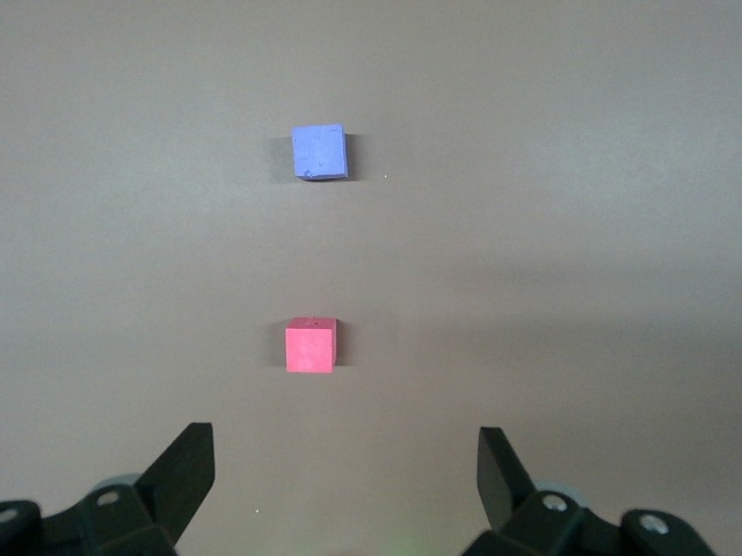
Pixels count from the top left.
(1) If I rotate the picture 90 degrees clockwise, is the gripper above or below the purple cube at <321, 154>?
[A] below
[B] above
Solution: A
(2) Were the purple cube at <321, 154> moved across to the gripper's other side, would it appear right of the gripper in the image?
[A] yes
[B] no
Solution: A
